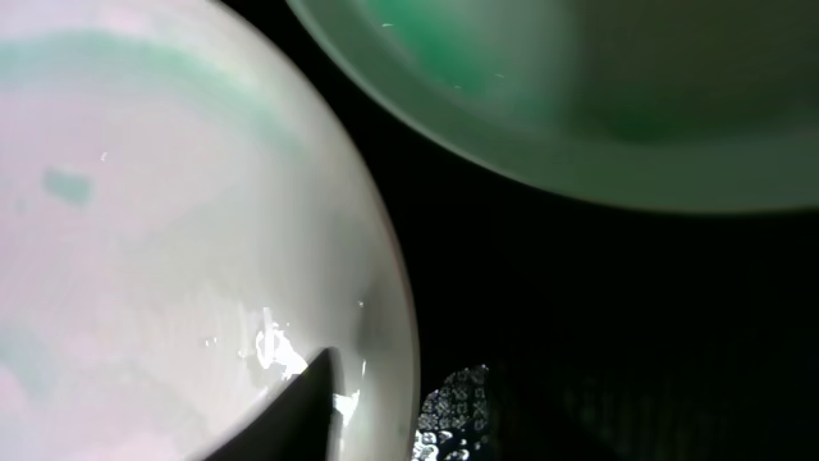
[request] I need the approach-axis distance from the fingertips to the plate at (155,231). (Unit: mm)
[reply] 29 millimeters
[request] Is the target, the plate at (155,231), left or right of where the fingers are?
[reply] left
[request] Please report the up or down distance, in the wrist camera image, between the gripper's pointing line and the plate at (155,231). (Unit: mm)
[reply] up 24 millimeters
